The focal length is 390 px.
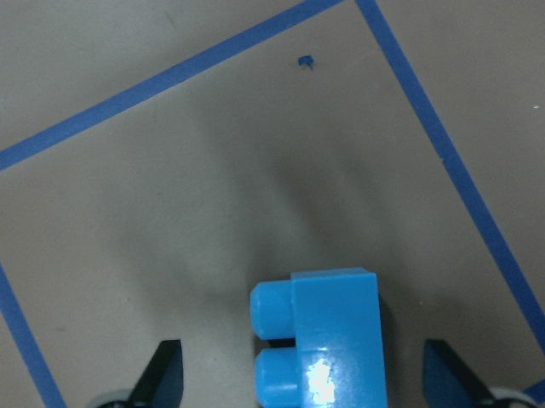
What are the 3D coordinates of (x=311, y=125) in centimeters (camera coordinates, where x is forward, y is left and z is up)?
(19.5, -1.8, 4.0)

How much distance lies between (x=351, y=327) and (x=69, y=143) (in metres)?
0.156

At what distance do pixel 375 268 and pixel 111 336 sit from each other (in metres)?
0.129

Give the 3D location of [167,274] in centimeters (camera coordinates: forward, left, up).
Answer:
(18.9, 5.1, -3.3)

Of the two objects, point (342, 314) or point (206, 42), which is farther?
point (206, 42)

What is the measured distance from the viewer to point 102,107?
0.194 meters

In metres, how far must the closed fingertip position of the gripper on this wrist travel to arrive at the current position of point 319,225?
0.058

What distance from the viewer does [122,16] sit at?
0.635ft

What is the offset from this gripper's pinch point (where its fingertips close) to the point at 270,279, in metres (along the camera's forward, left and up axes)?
(0.029, 0.015, 0.022)

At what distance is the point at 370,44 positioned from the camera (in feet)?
0.646

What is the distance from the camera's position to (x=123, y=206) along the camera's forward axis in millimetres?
191

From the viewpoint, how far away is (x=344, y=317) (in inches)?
6.16

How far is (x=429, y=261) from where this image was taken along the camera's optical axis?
19.1 cm

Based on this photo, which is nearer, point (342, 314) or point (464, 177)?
point (342, 314)

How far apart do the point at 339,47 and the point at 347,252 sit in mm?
102

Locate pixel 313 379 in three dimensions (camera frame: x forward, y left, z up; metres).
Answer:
(0.156, -0.015, -0.069)

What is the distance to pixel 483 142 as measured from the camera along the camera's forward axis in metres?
0.192

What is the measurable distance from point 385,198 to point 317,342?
78 mm

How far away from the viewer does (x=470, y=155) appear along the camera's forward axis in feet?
0.631

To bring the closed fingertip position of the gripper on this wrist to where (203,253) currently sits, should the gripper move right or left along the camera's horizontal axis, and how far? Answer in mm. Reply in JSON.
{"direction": "left", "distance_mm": 46}

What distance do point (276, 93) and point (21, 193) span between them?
132 mm

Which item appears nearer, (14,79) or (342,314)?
(342,314)

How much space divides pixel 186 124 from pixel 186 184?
0.030 metres

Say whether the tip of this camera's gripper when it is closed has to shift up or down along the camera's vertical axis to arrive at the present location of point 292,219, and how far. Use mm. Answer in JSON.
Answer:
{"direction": "up", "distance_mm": 51}

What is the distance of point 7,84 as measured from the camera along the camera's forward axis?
0.618 ft
